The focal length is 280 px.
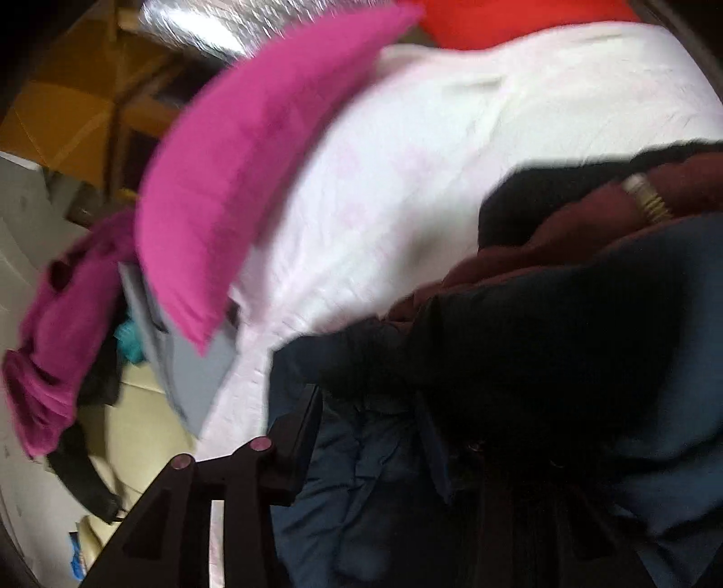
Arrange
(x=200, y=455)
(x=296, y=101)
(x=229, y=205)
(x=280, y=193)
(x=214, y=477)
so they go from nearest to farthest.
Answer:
1. (x=214, y=477)
2. (x=296, y=101)
3. (x=229, y=205)
4. (x=280, y=193)
5. (x=200, y=455)

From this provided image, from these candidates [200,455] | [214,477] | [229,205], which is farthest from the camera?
[200,455]

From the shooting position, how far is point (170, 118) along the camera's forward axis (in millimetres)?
386

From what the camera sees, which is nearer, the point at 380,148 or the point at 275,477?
the point at 275,477

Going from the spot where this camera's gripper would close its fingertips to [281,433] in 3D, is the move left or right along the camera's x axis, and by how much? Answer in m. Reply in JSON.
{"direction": "left", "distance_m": 0.028}

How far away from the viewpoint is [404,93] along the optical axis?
196 mm

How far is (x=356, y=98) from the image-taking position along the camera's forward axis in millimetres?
211

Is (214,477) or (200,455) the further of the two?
(200,455)

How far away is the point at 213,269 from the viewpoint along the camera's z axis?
0.26 meters

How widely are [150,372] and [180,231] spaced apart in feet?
1.40

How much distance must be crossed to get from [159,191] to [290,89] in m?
0.18

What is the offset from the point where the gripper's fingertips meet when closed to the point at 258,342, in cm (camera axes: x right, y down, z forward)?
(-13.1, -0.6, 18.6)

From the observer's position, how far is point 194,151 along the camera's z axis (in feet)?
0.62

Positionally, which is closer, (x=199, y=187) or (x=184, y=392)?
(x=199, y=187)

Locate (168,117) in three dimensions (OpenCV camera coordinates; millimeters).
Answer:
(-451, -451, 383)

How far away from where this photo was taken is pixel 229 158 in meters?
0.19

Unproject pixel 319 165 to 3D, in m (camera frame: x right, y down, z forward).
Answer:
(-0.046, -0.146, 0.239)

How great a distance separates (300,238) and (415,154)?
150mm

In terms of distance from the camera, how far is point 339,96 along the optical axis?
0.705 feet

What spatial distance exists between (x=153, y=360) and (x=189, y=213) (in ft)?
1.29

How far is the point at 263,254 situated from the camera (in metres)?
0.33

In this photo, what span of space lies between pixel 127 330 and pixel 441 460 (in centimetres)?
62.6

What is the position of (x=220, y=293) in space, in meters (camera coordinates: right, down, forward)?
(-0.166, -0.027, 0.283)

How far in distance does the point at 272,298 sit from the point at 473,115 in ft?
0.98

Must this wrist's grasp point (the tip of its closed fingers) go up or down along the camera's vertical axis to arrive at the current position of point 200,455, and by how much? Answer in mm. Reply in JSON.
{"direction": "down", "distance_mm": 217}

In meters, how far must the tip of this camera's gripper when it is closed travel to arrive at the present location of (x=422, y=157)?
0.18

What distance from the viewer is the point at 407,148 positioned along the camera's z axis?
206mm
